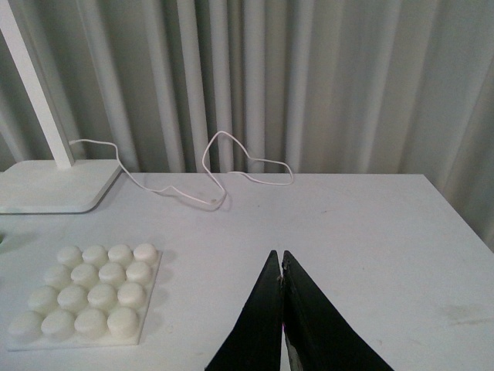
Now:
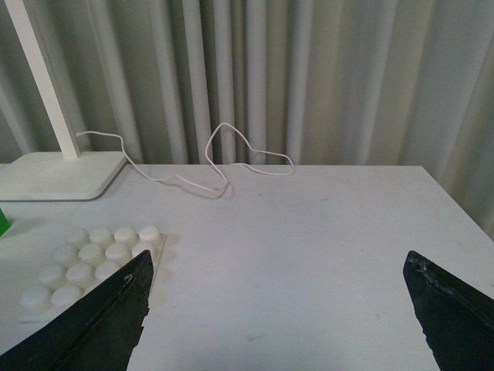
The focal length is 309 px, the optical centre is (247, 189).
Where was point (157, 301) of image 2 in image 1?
[154, 325]
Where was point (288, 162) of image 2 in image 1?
[287, 171]
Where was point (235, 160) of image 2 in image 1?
[232, 168]
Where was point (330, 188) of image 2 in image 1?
[330, 198]
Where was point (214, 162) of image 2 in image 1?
[212, 171]
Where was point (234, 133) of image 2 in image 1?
[231, 141]
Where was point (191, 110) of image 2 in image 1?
[187, 117]
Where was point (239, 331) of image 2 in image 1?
hidden
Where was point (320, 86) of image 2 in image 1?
[320, 93]
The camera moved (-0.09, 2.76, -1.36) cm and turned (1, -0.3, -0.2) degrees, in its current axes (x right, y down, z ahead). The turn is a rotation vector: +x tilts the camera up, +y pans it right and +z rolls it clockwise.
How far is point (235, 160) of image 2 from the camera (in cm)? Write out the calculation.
In image 1: (232, 168)
Lens distortion: small
With the camera's turn undone = (232, 168) rotated by (-1, 0.3, 0.2) degrees = (234, 173)
Shift in y = 173 − 160 = 13 px
Pixels from centre = 173 − 189 = -16 px
Depth = (focal length × move down − pixels from centre × move ahead) ÷ shift = (309 × 2.76 − (-16) × (-1.36)) ÷ 13 = (852.84 − 21.76) ÷ 13 = 831.08 ÷ 13 = 63.9 cm
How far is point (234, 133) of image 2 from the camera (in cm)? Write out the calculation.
In image 1: (231, 141)
Lens distortion: small
With the camera's turn undone = (231, 141) rotated by (-1, 0.3, 0.2) degrees = (233, 146)
Shift in y = 146 − 133 = 13 px
Pixels from centre = 146 − 189 = -43 px
Depth = (focal length × move down − pixels from centre × move ahead) ÷ shift = (309 × 2.76 − (-43) × (-1.36)) ÷ 13 = (852.84 − 58.48) ÷ 13 = 794.36 ÷ 13 = 61.1 cm
